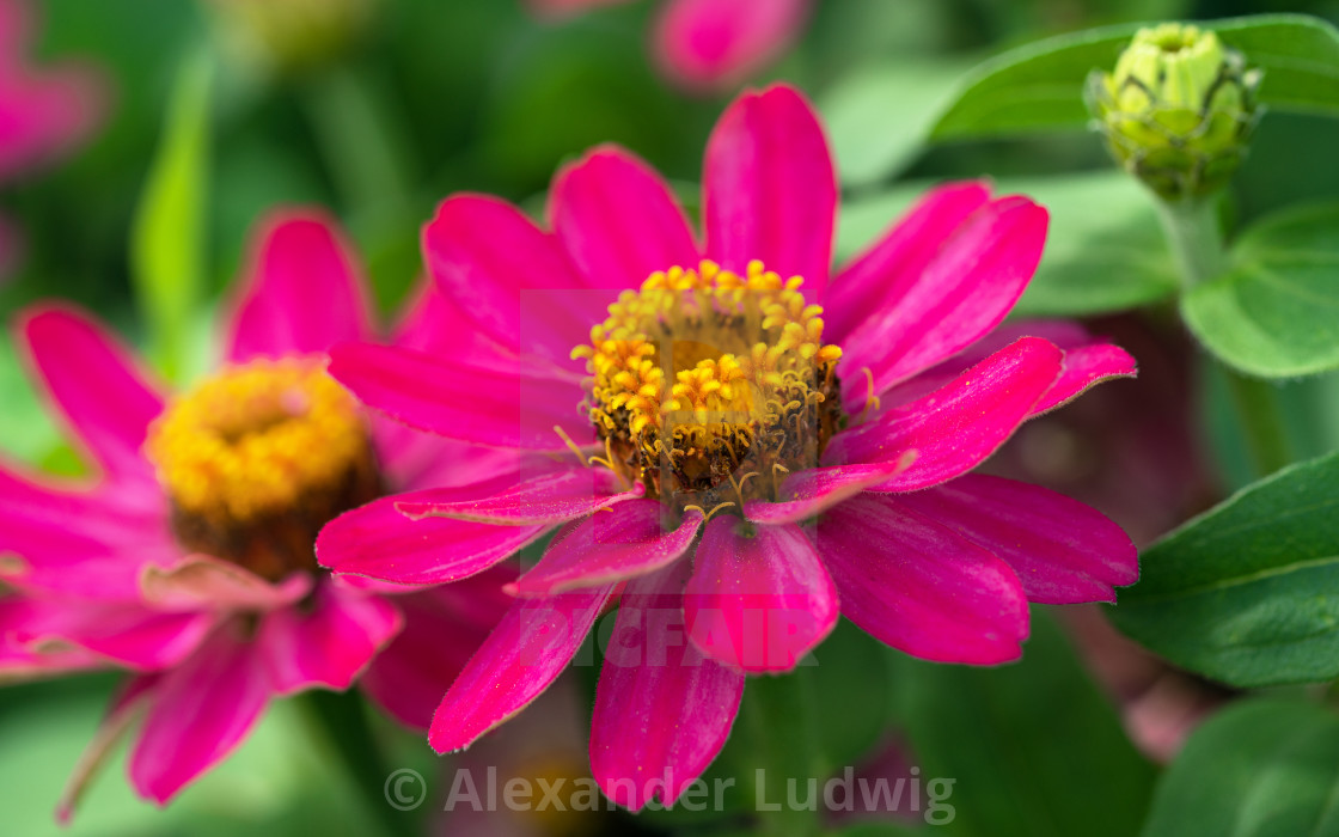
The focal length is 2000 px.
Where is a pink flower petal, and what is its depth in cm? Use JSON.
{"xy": [464, 397], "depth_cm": 15.0}
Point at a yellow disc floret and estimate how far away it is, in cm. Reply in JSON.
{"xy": [711, 382], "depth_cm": 14.8}
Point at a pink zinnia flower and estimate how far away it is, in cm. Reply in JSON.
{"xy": [733, 435], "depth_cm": 14.5}
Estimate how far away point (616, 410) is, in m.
0.149
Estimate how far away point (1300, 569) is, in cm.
13.9
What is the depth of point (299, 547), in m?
0.166
